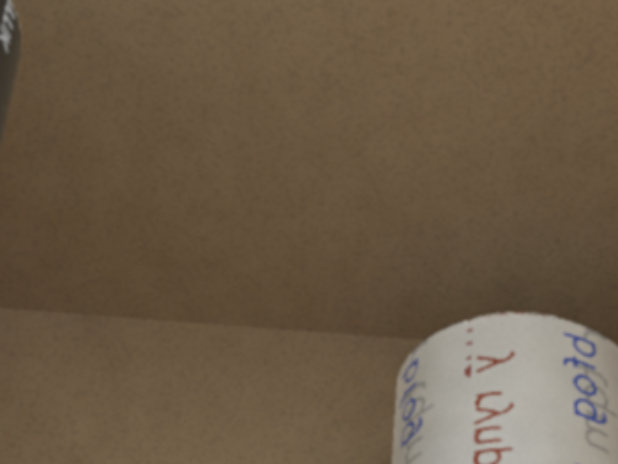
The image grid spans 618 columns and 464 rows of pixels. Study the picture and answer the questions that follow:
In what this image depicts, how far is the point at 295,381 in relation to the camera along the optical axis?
60.6 centimetres

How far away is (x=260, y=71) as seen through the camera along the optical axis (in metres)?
0.539

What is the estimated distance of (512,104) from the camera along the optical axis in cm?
54.0

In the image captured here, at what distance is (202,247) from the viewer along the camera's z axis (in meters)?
0.595

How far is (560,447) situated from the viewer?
504 millimetres

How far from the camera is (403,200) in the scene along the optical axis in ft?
1.877

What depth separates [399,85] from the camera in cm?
53.9
